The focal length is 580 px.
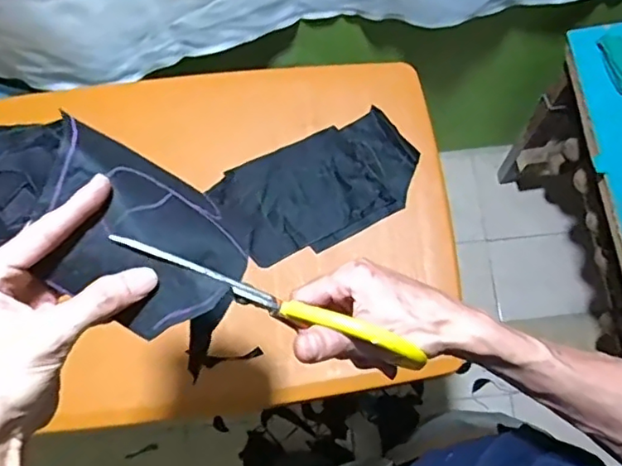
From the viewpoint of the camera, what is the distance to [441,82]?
56.23 inches

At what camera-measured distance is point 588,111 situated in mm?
960

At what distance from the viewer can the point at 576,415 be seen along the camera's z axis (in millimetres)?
409

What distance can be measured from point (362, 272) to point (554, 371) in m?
0.154

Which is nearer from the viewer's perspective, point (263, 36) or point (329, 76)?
point (329, 76)

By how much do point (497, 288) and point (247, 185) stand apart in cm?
95.9

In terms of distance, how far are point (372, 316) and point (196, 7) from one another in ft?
2.282

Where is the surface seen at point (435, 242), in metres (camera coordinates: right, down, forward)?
(0.176, 0.013, 0.789)

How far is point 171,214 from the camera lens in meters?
0.404

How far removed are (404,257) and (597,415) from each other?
0.406 meters

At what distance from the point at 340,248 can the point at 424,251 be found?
0.117 metres

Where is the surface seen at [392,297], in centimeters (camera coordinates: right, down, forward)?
(5.7, 4.5, 39.1)

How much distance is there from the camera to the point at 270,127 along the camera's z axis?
850 mm

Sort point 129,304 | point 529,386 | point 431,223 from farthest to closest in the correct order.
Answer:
point 431,223
point 529,386
point 129,304

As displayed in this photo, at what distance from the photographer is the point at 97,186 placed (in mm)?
362

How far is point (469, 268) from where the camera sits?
5.087 ft

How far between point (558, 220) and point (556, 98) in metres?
0.505

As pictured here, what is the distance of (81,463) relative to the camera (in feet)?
4.676

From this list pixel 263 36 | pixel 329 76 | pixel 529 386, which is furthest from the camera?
pixel 263 36

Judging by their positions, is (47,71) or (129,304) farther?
(47,71)

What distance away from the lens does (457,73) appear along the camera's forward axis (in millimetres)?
1359

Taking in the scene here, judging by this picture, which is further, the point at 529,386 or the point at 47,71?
the point at 47,71

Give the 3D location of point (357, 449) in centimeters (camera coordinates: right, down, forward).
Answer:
(12.1, 54.0, 141.5)
